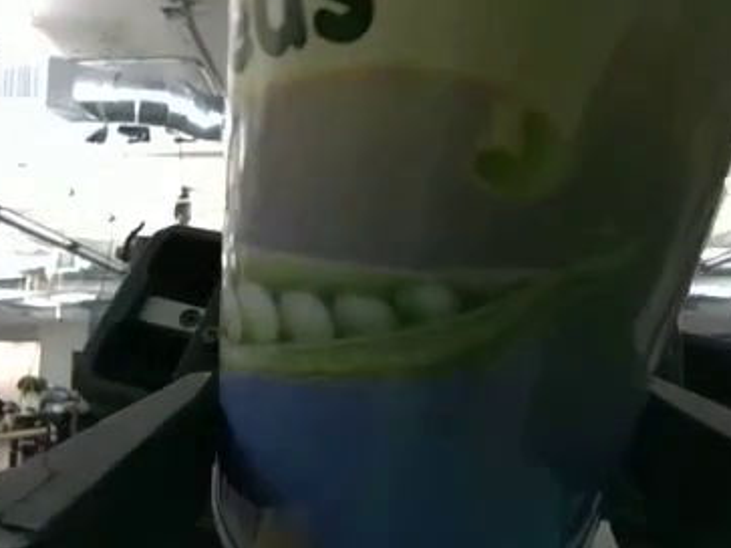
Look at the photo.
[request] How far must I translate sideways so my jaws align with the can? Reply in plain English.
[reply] About 0.004 m right, I think.
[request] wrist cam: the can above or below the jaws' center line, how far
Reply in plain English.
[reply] Looks like 0.053 m up.
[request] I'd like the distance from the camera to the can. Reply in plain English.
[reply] The depth is 0.063 m.
